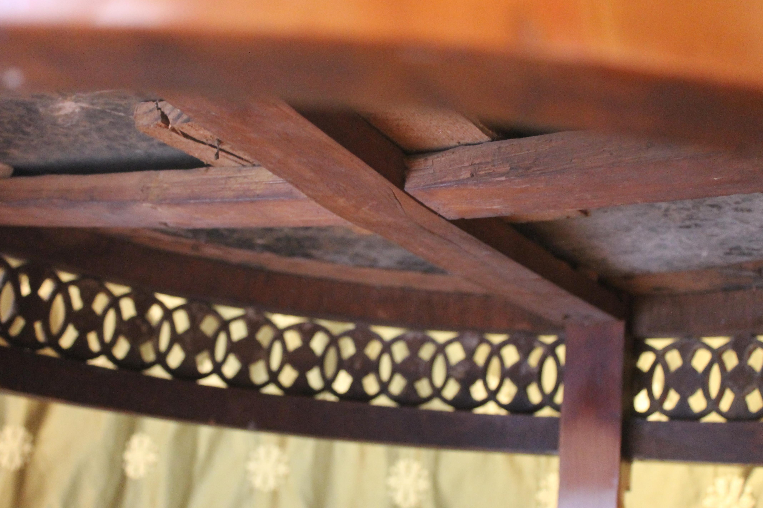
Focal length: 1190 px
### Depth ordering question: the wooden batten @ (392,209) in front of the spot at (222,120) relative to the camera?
Nope.

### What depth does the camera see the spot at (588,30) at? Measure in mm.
About 305 mm.

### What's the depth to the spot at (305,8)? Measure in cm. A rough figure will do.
Approximately 30 cm.

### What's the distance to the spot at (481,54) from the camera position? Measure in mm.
About 302 mm.

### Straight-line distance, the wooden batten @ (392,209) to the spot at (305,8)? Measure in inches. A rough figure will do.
The distance is about 12 in.

